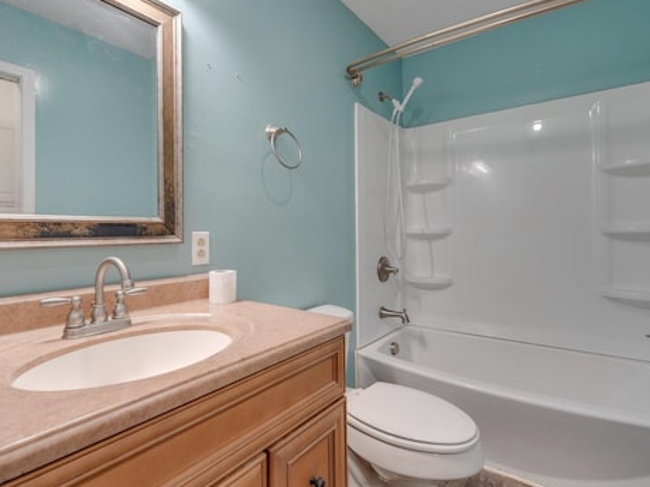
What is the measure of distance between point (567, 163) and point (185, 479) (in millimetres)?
2248

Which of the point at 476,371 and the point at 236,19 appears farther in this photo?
the point at 476,371

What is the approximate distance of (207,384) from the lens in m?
0.53

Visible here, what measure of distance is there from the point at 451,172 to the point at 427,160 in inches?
7.5

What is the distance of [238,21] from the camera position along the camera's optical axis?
124 cm

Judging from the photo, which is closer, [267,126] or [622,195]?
[267,126]

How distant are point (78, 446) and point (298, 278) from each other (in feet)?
3.77

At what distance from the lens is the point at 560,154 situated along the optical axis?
6.43 ft

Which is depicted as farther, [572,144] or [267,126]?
[572,144]

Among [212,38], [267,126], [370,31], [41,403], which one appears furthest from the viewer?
[370,31]

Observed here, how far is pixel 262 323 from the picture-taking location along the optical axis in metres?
0.84

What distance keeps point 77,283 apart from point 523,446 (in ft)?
5.86

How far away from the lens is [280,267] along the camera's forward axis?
1.43m

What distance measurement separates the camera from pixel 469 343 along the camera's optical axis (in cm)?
219

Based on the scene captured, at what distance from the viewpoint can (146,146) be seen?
99cm

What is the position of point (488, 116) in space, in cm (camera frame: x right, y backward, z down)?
(100, -215, -79)

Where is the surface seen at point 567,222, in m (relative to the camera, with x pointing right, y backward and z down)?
(1.33, -1.96, -0.12)

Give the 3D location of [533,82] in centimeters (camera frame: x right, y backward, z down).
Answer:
(121, -204, -95)

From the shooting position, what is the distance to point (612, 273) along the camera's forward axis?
1.88m

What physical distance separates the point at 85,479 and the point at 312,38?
176cm

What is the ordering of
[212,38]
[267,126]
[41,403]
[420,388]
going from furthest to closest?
[420,388], [267,126], [212,38], [41,403]

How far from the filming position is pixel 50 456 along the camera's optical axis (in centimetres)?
37

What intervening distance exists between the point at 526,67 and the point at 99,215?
235 cm
